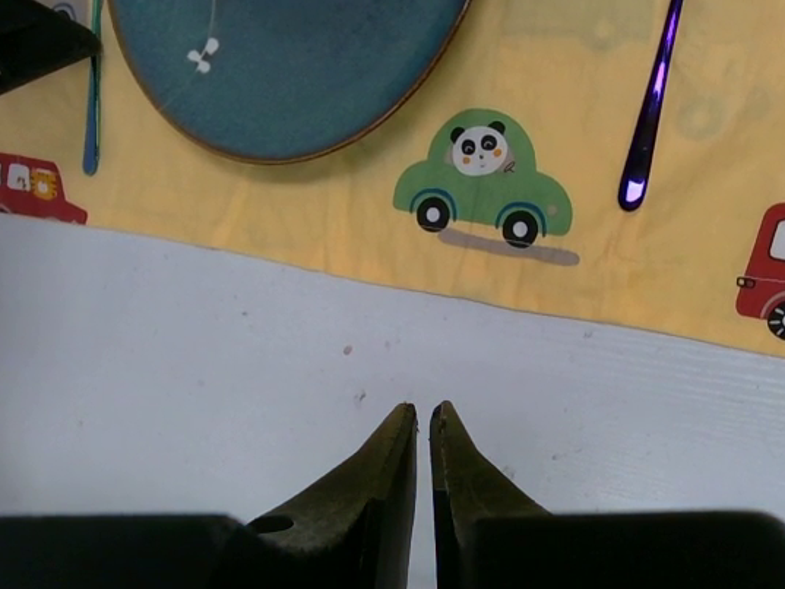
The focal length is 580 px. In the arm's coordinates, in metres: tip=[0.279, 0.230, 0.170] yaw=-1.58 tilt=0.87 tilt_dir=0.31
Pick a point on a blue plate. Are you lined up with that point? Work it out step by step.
Blue plate: pixel (274, 73)
Where the gripper would land if lowered vertically: (536, 361)
Gap right in the image ~ -0.133 m
Gap up in the image ~ 0.150 m
Image right, in the arm's axes = (cos(yaw), sin(yaw)) = (cos(-1.58), sin(-1.58)) = (-0.009, -1.000)
Image up, in the arm's axes = (-sin(yaw), cos(yaw)) = (1.000, -0.009)
Move = gap right * image right + gap up * image up = -0.133 * (-0.009, -1.000) + 0.150 * (1.000, -0.009) = (0.151, 0.132) m
Goal = tip + move = (0.279, 0.230) + (0.151, 0.132) = (0.430, 0.362) m
Distance to move = sqrt(0.151**2 + 0.132**2) = 0.201 m
Lined up (within 0.02 m)? 0.201 >= 0.02, so no
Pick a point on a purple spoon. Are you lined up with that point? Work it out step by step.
Purple spoon: pixel (635, 181)
Where the gripper would land if lowered vertically: (536, 361)
Gap right in the image ~ 0.045 m
Gap up in the image ~ 0.081 m
Image right, in the arm's axes = (cos(yaw), sin(yaw)) = (cos(-1.58), sin(-1.58)) = (-0.009, -1.000)
Image up, in the arm's axes = (-sin(yaw), cos(yaw)) = (1.000, -0.009)
Move = gap right * image right + gap up * image up = 0.045 * (-0.009, -1.000) + 0.081 * (1.000, -0.009) = (0.081, -0.046) m
Goal = tip + move = (0.279, 0.230) + (0.081, -0.046) = (0.360, 0.184) m
Distance to move = sqrt(0.081**2 + (-0.046)**2) = 0.093 m
Lined up (within 0.02 m)? 0.093 >= 0.02, so no
